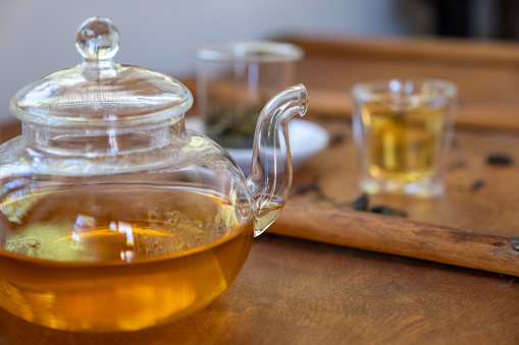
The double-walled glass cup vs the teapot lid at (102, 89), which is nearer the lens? The teapot lid is closest.
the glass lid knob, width Probably around 17 millimeters.
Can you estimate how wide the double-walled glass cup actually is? roughly 58 millimeters
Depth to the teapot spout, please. Looks like 451 millimeters.
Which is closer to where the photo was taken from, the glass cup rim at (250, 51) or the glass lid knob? That's the glass lid knob.
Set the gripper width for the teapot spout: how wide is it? 16 millimeters wide.
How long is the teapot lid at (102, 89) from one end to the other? Probably 69 millimeters.
